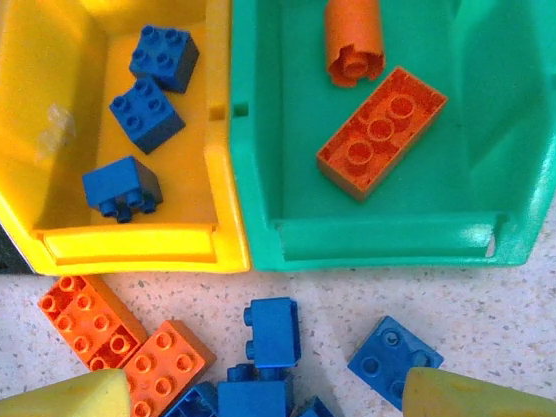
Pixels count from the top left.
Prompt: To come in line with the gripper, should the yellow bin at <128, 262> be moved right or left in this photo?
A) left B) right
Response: B)

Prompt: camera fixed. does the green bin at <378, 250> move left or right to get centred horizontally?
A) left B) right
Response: A)

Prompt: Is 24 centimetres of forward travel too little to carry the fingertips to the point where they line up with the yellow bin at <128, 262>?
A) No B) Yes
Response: A)

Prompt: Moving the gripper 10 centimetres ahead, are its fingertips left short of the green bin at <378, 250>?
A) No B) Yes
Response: A)

